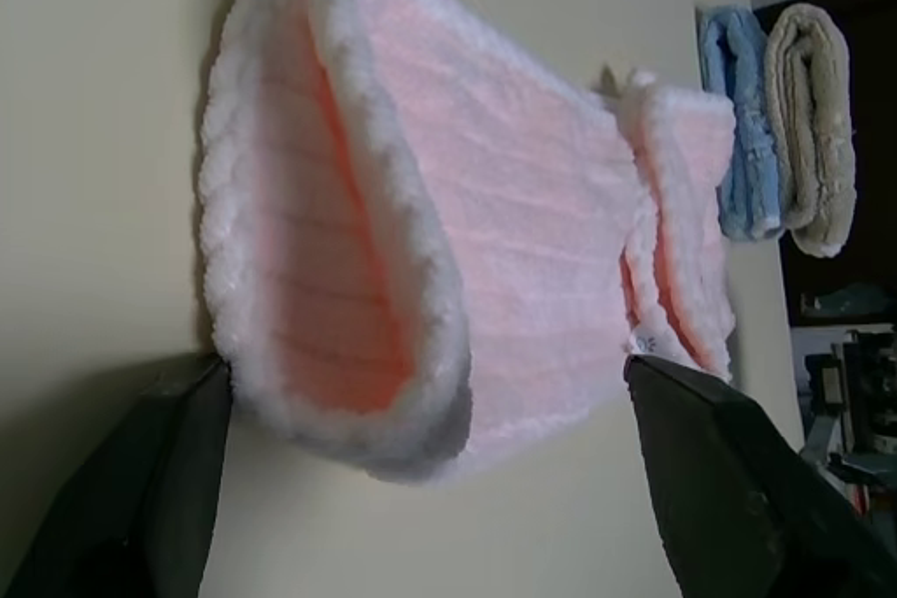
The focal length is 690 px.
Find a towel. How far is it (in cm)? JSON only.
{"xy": [806, 51], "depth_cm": 47.5}
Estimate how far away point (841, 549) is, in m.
0.071
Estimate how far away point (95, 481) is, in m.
0.083
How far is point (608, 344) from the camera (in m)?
0.252
